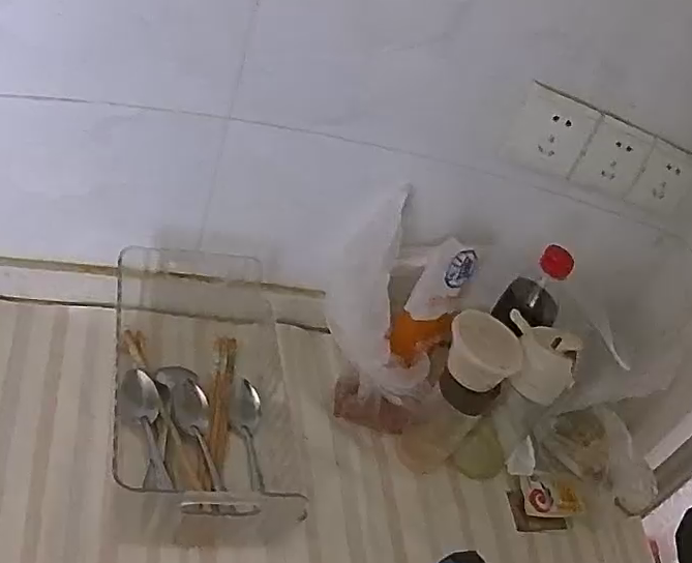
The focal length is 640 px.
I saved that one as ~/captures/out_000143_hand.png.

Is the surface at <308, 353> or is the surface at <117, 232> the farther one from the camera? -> surface at <308, 353>
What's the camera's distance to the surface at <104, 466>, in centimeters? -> 47.0
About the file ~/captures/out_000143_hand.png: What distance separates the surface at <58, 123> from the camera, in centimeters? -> 47.3
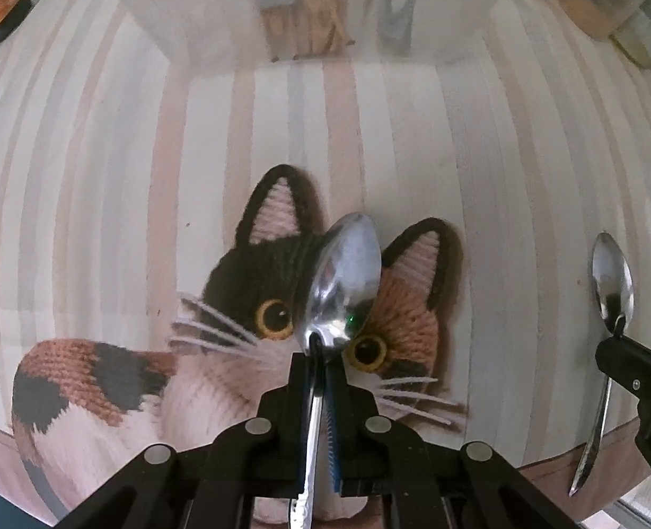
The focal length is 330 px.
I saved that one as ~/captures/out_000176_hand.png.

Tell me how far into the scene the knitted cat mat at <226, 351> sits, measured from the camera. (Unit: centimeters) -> 11.8
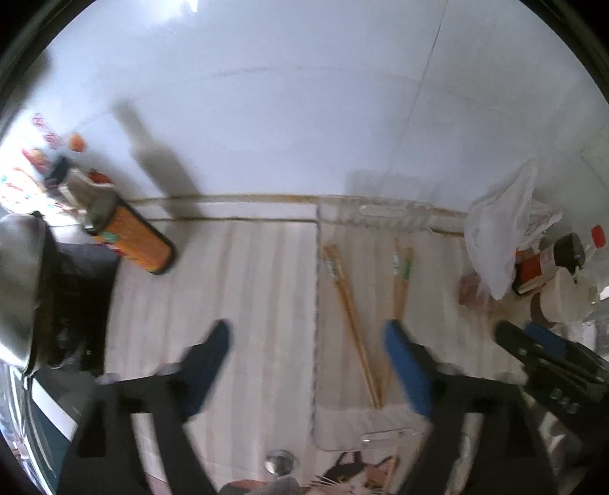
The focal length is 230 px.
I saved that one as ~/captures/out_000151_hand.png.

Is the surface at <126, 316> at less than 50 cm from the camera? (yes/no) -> yes
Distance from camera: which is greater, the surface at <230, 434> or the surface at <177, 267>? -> surface at <177, 267>
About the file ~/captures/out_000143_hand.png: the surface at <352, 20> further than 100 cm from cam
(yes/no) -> no
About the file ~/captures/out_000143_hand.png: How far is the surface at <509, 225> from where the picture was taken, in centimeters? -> 64.0
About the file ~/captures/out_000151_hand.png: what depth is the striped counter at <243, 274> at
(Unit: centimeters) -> 30.0
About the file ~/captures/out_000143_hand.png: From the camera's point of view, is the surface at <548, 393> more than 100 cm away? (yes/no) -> no
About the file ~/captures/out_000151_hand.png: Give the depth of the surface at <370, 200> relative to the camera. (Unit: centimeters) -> 29.6
